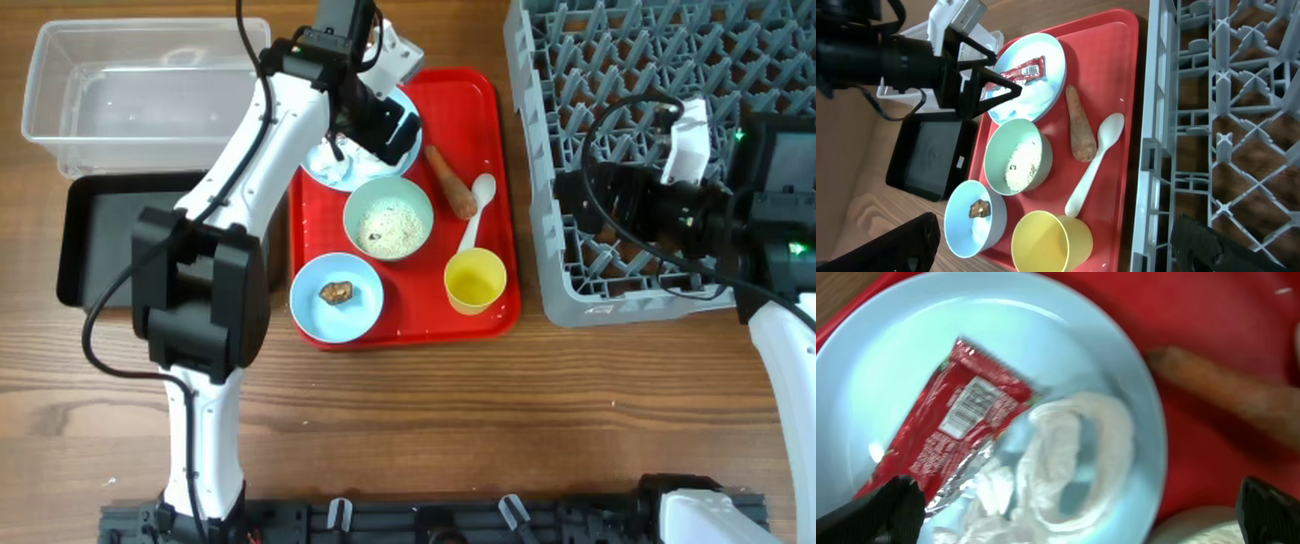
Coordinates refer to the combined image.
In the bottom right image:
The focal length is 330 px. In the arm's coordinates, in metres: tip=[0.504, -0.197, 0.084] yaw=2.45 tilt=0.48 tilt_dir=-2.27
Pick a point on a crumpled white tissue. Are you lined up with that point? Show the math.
Crumpled white tissue: at (1059, 458)
Going straight down, the gripper lands at: (1077, 442)
Error right in the image ~ -0.011 m
Error up in the image ~ -0.009 m
Image right, in the arm's axes = (cos(yaw), sin(yaw)) = (cos(2.45), sin(2.45)) = (-0.770, 0.638)
Image up, in the arm's axes = (-sin(yaw), cos(yaw)) = (-0.638, -0.770)
Move = error right * image right + error up * image up = -0.011 * (-0.770, 0.638) + (-0.009) * (-0.638, -0.770) = (0.014, 0.000) m
Target = tip + move = (0.504, -0.197) + (0.014, 0.000) = (0.518, -0.197) m
Length of the move = sqrt(0.014**2 + 0.000**2) = 0.014 m
Lined up (within 0.02 m)? 0.014 < 0.02, so yes
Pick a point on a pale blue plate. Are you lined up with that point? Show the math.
Pale blue plate: at (907, 325)
Going straight down, the gripper lands at: (1077, 442)
Error right in the image ~ -0.093 m
Error up in the image ~ 0.063 m
Image right, in the arm's axes = (cos(yaw), sin(yaw)) = (cos(2.45), sin(2.45)) = (-0.770, 0.638)
Image up, in the arm's axes = (-sin(yaw), cos(yaw)) = (-0.638, -0.770)
Move = error right * image right + error up * image up = -0.093 * (-0.770, 0.638) + 0.063 * (-0.638, -0.770) = (0.031, -0.108) m
Target = tip + move = (0.504, -0.197) + (0.031, -0.108) = (0.535, -0.305) m
Length of the move = sqrt(0.031**2 + (-0.108)**2) = 0.112 m
Lined up (within 0.02 m)? 0.112 >= 0.02, so no
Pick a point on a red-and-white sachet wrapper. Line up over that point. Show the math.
Red-and-white sachet wrapper: at (958, 421)
Going straight down, the gripper lands at: (1077, 442)
Error right in the image ~ -0.062 m
Error up in the image ~ 0.012 m
Image right, in the arm's axes = (cos(yaw), sin(yaw)) = (cos(2.45), sin(2.45)) = (-0.770, 0.638)
Image up, in the arm's axes = (-sin(yaw), cos(yaw)) = (-0.638, -0.770)
Move = error right * image right + error up * image up = -0.062 * (-0.770, 0.638) + 0.012 * (-0.638, -0.770) = (0.040, -0.049) m
Target = tip + move = (0.504, -0.197) + (0.040, -0.049) = (0.544, -0.246) m
Length of the move = sqrt(0.040**2 + (-0.049)**2) = 0.063 m
Lined up before moving (within 0.02 m)? 0.063 >= 0.02, so no
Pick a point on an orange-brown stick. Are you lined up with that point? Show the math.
Orange-brown stick: at (1273, 405)
Going straight down, the gripper lands at: (1077, 442)
Error right in the image ~ 0.094 m
Error up in the image ~ 0.022 m
Image right, in the arm's axes = (cos(yaw), sin(yaw)) = (cos(2.45), sin(2.45)) = (-0.770, 0.638)
Image up, in the arm's axes = (-sin(yaw), cos(yaw)) = (-0.638, -0.770)
Move = error right * image right + error up * image up = 0.094 * (-0.770, 0.638) + 0.022 * (-0.638, -0.770) = (-0.086, 0.043) m
Target = tip + move = (0.504, -0.197) + (-0.086, 0.043) = (0.418, -0.154) m
Length of the move = sqrt((-0.086)**2 + 0.043**2) = 0.096 m
Lined up (within 0.02 m)? 0.096 >= 0.02, so no
